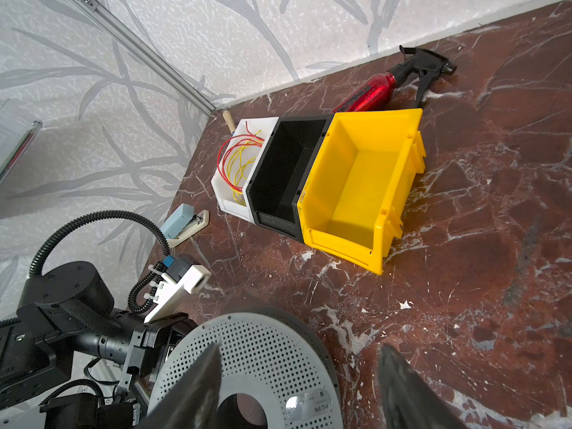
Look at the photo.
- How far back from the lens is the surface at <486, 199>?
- 27 cm
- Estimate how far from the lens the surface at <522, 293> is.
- 22 cm
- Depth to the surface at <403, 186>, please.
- 28 cm
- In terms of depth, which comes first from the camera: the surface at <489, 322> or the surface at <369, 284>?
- the surface at <489, 322>
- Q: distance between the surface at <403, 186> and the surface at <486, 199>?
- 9 cm
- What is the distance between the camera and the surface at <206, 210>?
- 62 cm
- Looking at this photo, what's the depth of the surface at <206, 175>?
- 70 cm
